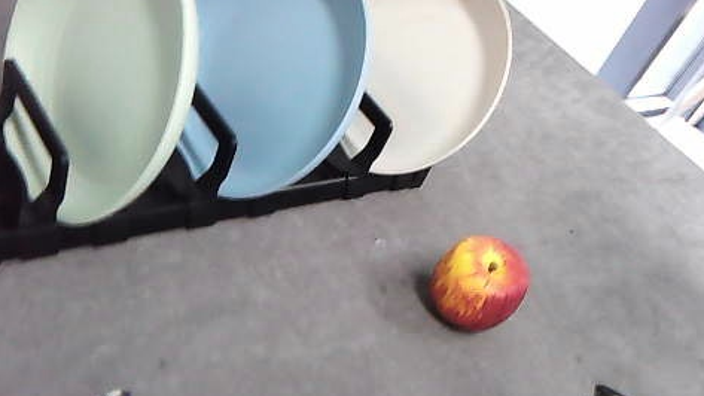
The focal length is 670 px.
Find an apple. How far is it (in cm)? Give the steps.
Pixel: (481, 277)
Edges: (451, 324), (505, 243)
Size in pixels = sqrt((505 - 451)^2 + (324 - 243)^2) = 97 px
Real size: about 7.7 cm
Depth = focal length * real size / size in pixels = 670 * 7.7 / 97 = 53.2 cm
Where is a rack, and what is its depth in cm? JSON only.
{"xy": [5, 225], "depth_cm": 42.9}
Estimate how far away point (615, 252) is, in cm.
73.4
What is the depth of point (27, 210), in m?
0.439
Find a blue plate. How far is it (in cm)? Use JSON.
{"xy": [283, 21], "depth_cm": 53.5}
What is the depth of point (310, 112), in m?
0.506
